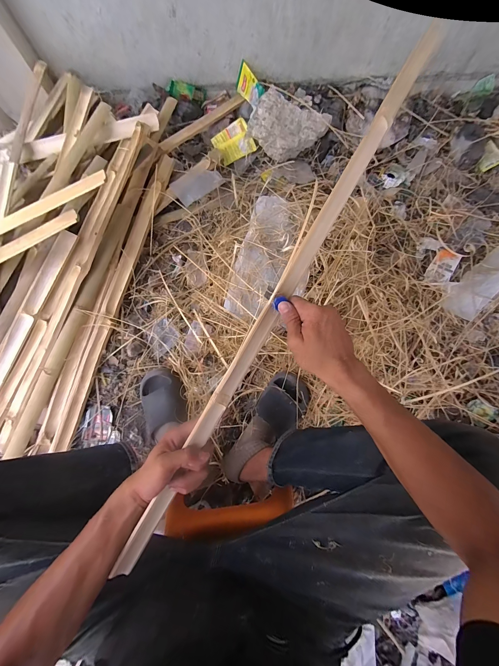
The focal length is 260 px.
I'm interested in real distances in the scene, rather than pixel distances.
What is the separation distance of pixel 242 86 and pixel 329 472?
1.119 m

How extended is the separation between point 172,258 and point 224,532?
695 millimetres

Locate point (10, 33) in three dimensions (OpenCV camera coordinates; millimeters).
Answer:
(-638, -799, 695)

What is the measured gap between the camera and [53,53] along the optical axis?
0.749 metres

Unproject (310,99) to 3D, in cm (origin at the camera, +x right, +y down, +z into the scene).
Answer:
(19.7, -75.3, 83.8)

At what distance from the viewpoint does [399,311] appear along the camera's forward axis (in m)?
0.661

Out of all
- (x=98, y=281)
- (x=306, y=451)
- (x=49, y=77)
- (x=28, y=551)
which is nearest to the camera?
(x=28, y=551)

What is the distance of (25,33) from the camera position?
0.697 metres

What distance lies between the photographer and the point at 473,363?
2.322 feet

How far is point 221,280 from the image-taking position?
0.693 meters

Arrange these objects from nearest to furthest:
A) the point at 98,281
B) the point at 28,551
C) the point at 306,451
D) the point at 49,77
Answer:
the point at 28,551 → the point at 306,451 → the point at 98,281 → the point at 49,77

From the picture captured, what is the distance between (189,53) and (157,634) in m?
1.257

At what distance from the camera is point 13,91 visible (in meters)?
0.778

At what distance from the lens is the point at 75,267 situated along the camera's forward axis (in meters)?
0.665

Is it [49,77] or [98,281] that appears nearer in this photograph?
[98,281]

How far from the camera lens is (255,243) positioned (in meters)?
0.687

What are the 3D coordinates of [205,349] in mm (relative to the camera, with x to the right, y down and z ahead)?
(-117, 44, 696)

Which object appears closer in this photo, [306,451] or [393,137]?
[306,451]

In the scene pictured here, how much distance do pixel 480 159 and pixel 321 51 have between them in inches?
23.67

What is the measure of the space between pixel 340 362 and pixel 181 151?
2.849 ft

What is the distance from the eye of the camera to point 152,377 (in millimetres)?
676

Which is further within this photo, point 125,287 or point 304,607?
point 125,287

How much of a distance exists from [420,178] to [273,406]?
84.7cm
